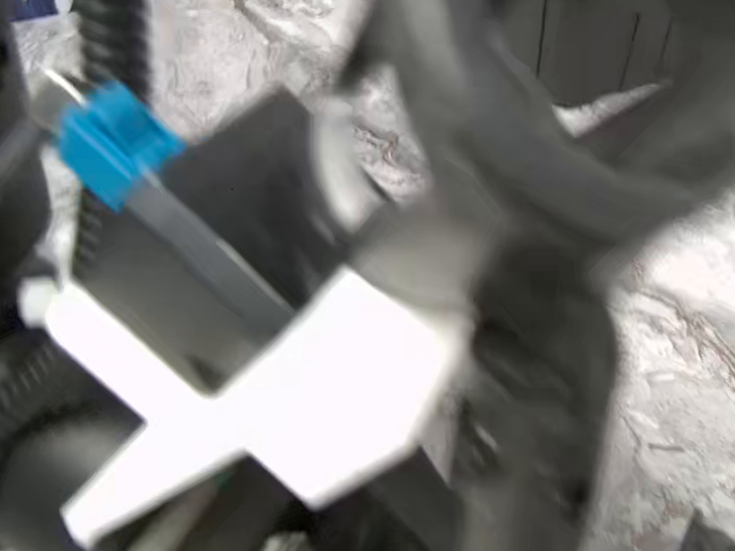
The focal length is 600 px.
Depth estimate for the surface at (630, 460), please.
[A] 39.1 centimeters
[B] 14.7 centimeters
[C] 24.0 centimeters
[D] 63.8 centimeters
[C]
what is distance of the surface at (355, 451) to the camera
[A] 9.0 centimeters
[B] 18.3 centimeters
[A]
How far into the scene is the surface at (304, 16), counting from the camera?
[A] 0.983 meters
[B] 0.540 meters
[B]
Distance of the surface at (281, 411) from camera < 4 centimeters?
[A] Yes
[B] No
[B]
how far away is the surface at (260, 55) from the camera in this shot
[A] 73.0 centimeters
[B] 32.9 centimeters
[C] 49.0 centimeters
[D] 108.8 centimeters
[C]
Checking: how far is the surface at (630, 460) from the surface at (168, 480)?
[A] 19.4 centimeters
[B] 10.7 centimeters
[A]
